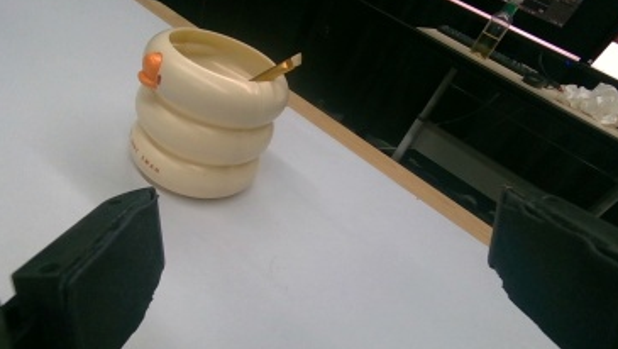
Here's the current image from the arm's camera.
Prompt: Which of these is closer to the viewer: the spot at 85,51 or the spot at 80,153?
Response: spot at 80,153

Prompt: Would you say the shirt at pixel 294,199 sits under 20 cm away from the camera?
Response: not in the image

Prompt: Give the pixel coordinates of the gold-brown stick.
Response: 276,68

